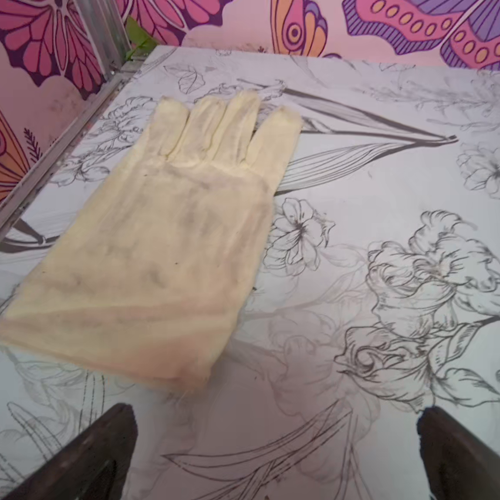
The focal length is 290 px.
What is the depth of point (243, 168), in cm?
23.6
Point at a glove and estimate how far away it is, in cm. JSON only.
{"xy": [163, 236], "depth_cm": 19.7}
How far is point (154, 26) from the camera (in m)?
0.379
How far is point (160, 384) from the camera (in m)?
0.144
